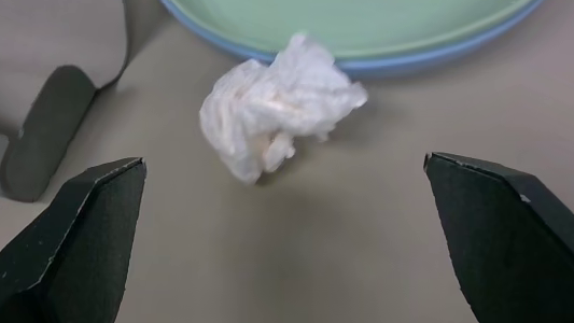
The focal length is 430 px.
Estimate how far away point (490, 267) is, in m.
0.08
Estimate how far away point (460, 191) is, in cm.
8.6
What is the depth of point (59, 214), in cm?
6.8
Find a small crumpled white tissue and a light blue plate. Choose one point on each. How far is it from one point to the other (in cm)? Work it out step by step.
Small crumpled white tissue: at (277, 108), depth ≈ 14.0 cm
Light blue plate: at (392, 65), depth ≈ 14.5 cm
Gap across the image ≈ 4.2 cm
Depth gap = 14.5 − 14.0 = 0.5 cm
Straight-line distance = √(gap across the image² + depth gap²) = √(4.2² + 0.5²) = 4.2 cm
